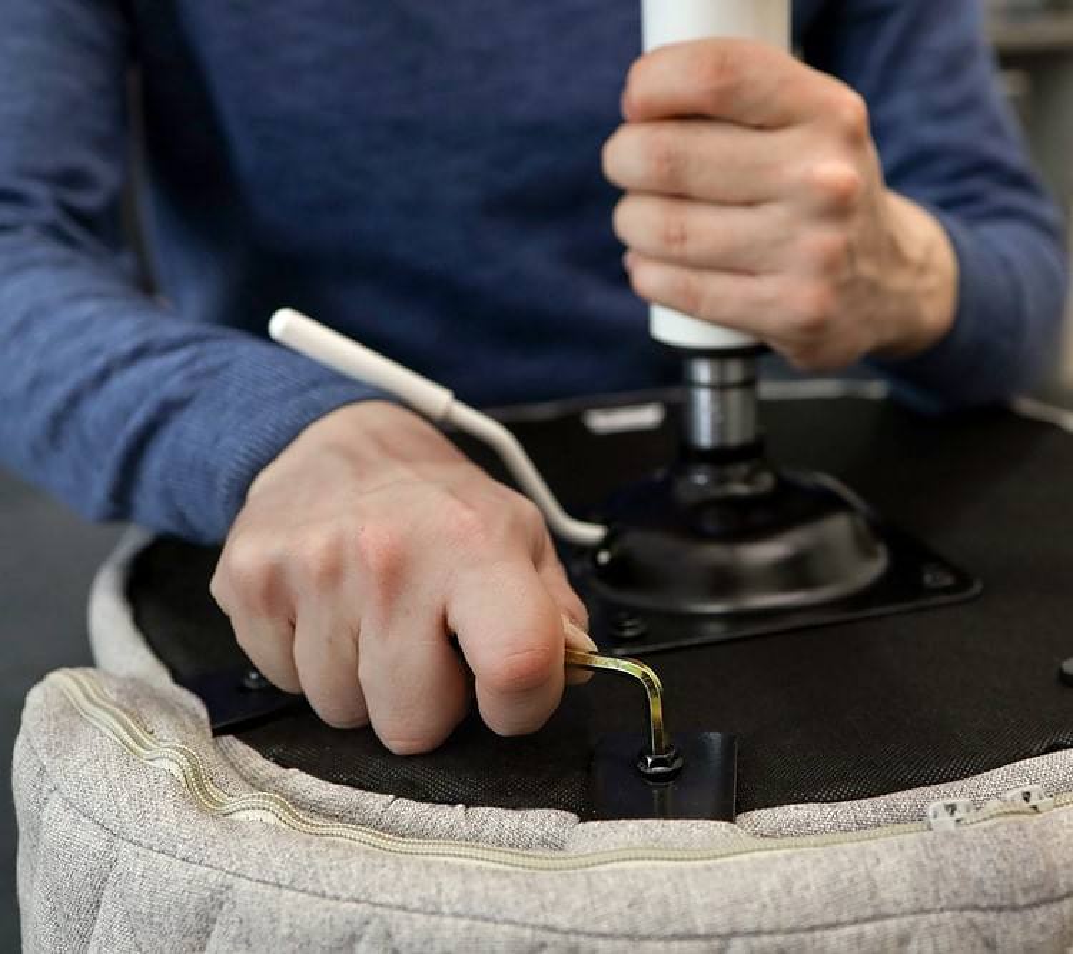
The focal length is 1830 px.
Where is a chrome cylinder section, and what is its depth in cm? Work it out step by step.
Pixel: (720, 402)
Opposite edges: (720, 449), (721, 355)
Apparent span = sqrt((721 - 720)^2 + (449 - 355)^2) = 94 px
Physical span: about 3.6 cm
Depth = focal length * physical span / apparent span = 1830 * 3.6 / 94 = 70.1 cm
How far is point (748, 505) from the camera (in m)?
0.70
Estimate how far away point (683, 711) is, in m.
0.62
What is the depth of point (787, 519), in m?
0.69
